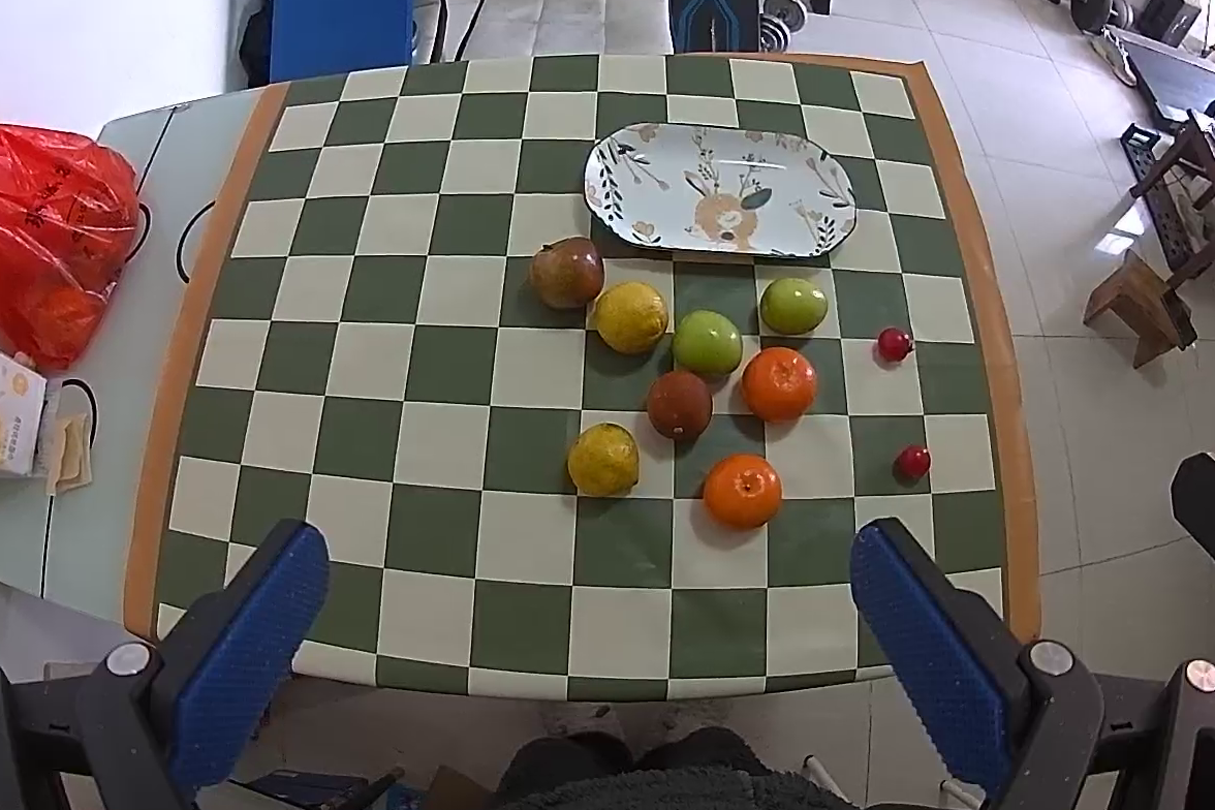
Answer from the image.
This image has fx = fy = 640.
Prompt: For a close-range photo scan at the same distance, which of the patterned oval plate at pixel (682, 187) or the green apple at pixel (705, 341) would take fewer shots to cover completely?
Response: the green apple

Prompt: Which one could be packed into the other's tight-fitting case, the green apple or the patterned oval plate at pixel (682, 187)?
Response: the green apple

